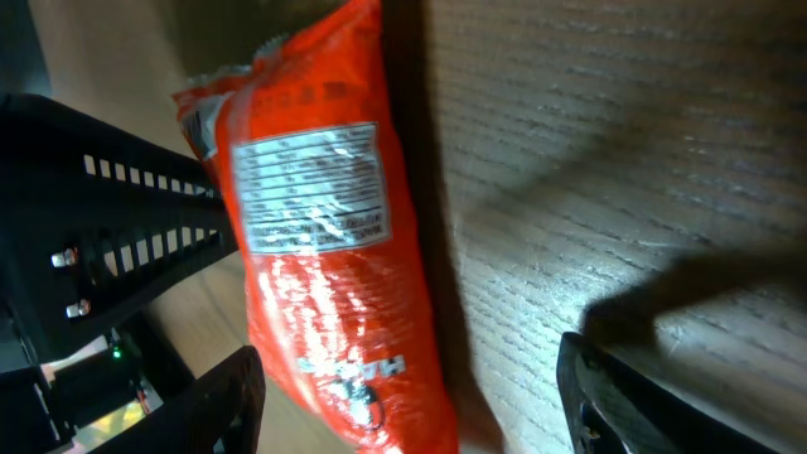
Before grasping the orange snack packet at pixel x=286, y=120, should you move the gripper right?
nope
What's the vertical misalignment between the gripper heading and the orange snack packet at pixel x=286, y=120, seen in the wrist cam? Give it in inches.
Should be 2.1 inches up.
Ignoring left-right and up-down, how far ahead of the fingers along the gripper's pointing direction is the orange snack packet at pixel x=286, y=120? Give it in inches.
1.3 inches from the fingertips.
